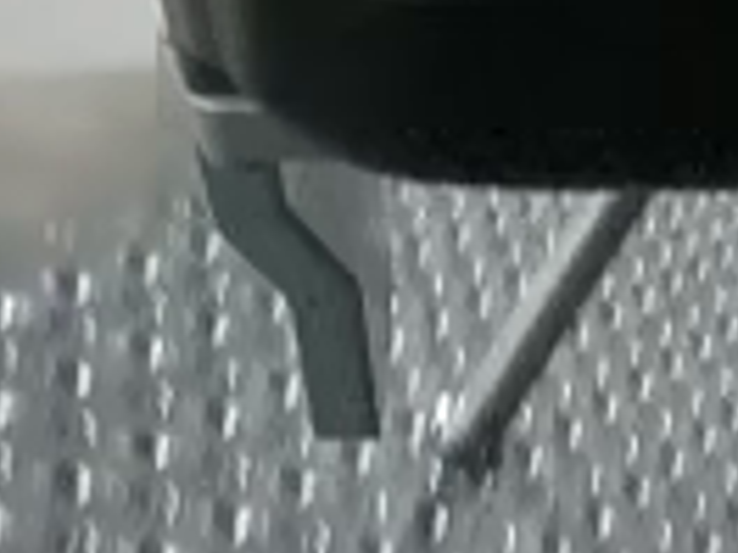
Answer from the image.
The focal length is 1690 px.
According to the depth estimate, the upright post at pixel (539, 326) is 0.335 m from the camera.
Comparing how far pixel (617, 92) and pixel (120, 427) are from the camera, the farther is pixel (120, 427).
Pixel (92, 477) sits 0.295 m from the camera.
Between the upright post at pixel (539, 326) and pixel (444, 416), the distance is 0.035 m.
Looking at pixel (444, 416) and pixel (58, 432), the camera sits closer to pixel (58, 432).
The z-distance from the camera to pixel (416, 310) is 0.389 m.
